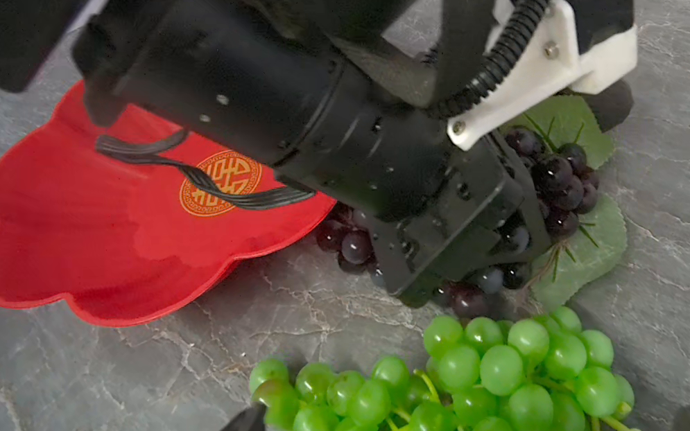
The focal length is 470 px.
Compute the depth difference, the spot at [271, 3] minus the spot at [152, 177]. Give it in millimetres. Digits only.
-270
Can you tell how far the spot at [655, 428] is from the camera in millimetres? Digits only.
205
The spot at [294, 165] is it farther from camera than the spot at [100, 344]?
Nope.
